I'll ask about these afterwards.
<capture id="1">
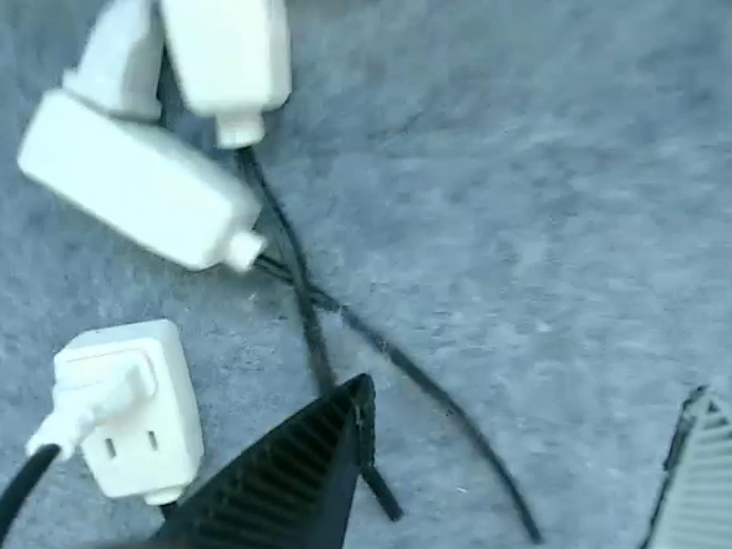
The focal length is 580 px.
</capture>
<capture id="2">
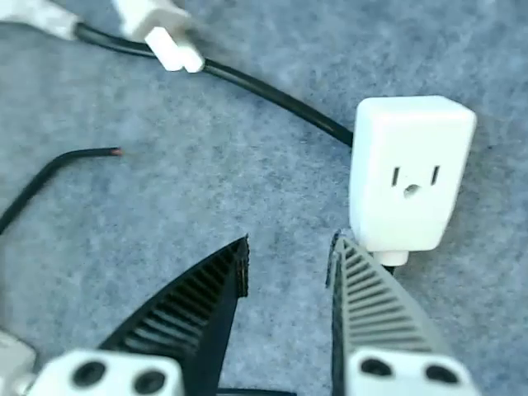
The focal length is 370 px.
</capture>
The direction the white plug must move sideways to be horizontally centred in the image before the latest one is right.
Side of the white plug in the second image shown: right.
